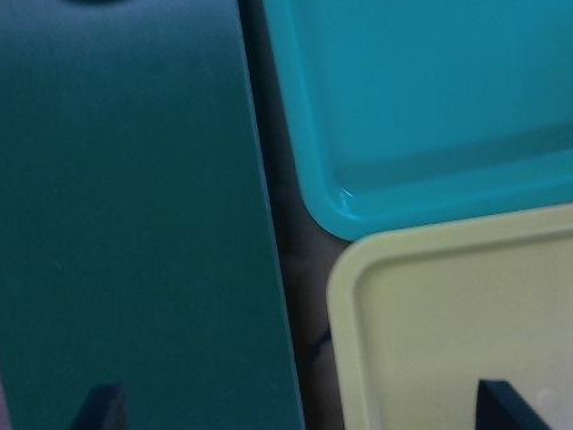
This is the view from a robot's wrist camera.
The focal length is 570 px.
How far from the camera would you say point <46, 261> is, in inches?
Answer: 10.9
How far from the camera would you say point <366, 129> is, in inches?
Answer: 13.6
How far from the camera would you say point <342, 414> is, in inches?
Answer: 14.8
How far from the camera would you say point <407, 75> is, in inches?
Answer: 13.5
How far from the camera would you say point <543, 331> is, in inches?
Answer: 14.8
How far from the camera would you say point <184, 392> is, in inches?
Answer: 11.5
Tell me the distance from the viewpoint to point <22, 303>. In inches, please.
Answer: 11.0
